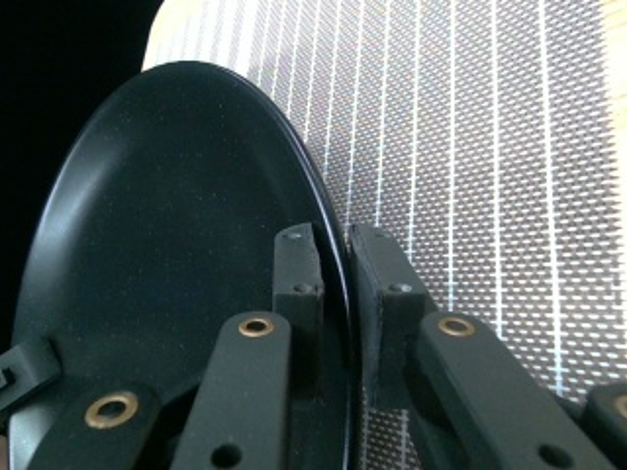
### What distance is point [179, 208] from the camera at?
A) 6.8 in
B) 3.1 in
A) 6.8 in

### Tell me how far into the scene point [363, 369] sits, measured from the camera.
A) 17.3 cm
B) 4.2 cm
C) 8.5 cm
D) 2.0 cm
C) 8.5 cm

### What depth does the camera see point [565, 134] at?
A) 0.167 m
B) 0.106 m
B) 0.106 m

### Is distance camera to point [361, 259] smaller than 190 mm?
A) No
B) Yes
B) Yes

